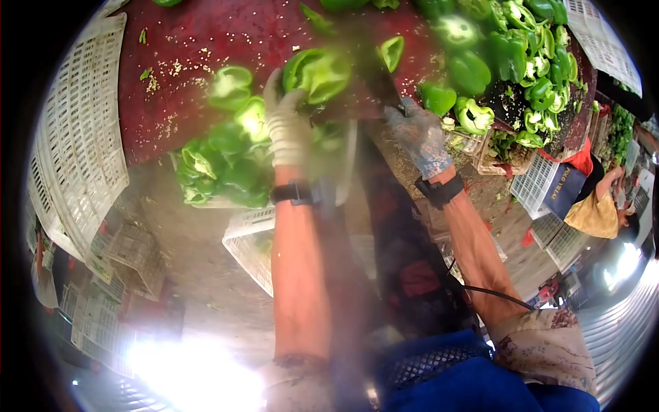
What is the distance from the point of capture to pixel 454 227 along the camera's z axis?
0.921ft

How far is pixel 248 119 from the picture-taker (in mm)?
317

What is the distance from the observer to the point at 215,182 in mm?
435

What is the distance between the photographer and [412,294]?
35.2cm

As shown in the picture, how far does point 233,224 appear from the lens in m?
0.690

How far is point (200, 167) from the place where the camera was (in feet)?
1.196

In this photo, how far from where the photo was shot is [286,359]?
6.70 inches

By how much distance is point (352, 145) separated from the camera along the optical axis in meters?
0.472
